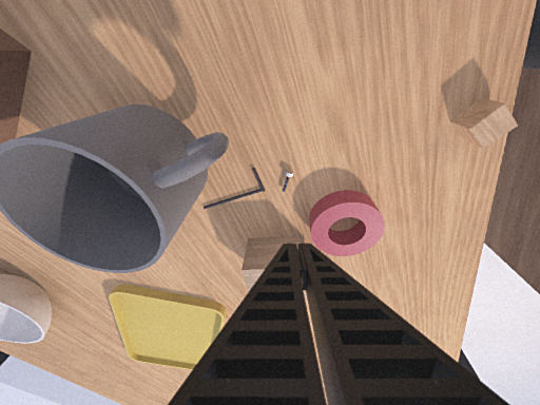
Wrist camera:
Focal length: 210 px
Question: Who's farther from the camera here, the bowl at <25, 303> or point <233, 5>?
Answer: bowl at <25, 303>

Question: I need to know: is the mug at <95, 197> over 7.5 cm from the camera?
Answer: yes

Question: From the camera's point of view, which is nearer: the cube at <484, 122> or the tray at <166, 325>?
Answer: cube

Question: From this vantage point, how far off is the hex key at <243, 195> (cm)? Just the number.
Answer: 19.1

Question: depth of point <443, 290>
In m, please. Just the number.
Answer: 0.253

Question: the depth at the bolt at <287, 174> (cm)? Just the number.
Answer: 17.3

